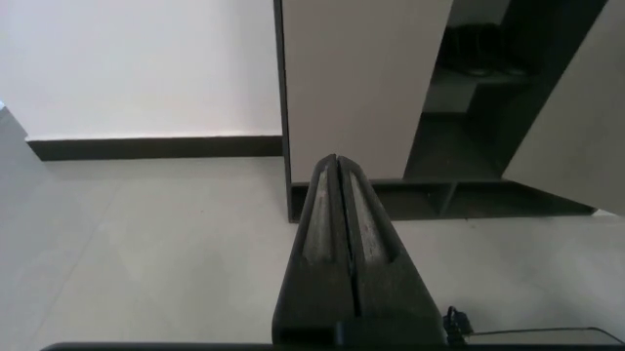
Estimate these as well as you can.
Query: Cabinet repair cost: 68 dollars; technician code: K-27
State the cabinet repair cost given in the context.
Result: 68 dollars
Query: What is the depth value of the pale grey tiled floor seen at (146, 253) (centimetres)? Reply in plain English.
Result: It's roughly 54.1 centimetres from the lens.
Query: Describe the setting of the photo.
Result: It is an indoor room with a pale floor, a white wall and a cabinet.
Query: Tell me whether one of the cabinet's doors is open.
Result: Yes, one of the cabinet's doors is open.
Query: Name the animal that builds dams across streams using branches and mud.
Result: The beaver builds dams across streams using branches and mud.
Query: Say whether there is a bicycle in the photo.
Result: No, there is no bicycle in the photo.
